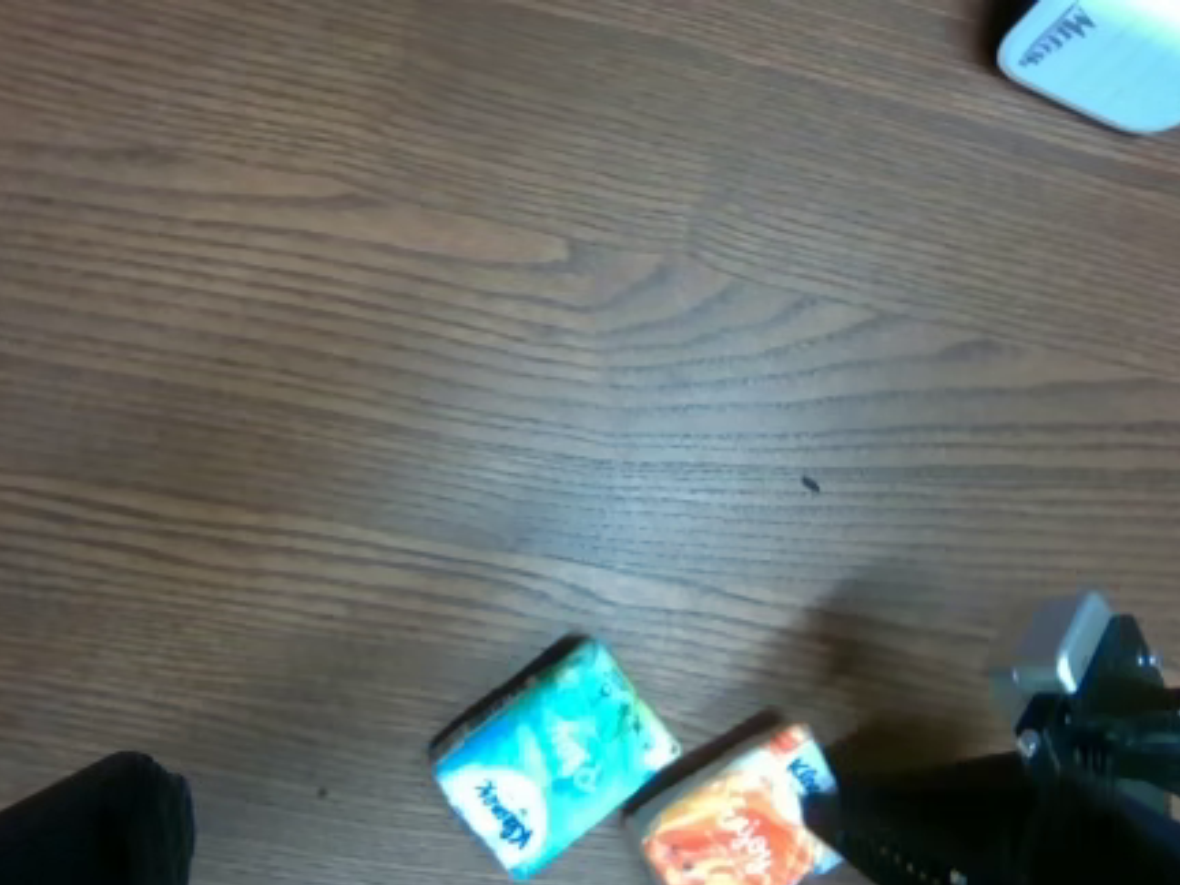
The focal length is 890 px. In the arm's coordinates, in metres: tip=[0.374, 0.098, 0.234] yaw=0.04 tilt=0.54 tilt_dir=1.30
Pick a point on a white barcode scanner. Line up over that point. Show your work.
White barcode scanner: at (1132, 58)
Going straight down, the gripper lands at: (478, 617)
Offset right in the picture ≈ 0.247 m
Offset up in the picture ≈ 0.218 m
Picture right, in the arm's axes = (cos(yaw), sin(yaw)) = (cos(0.04), sin(0.04)) = (0.999, 0.040)
Picture up, in the arm's axes = (-sin(yaw), cos(yaw)) = (-0.040, 0.999)
Move = offset right * picture right + offset up * picture up = 0.247 * (0.999, 0.040) + 0.218 * (-0.040, 0.999) = (0.238, 0.228) m
New position = tip + move = (0.374, 0.098) + (0.238, 0.228) = (0.612, 0.326) m
Length of the move = sqrt(0.238^2 + 0.228^2) = 0.330 m
Already lined up (within 0.02 m)? 0.330 >= 0.02, so no
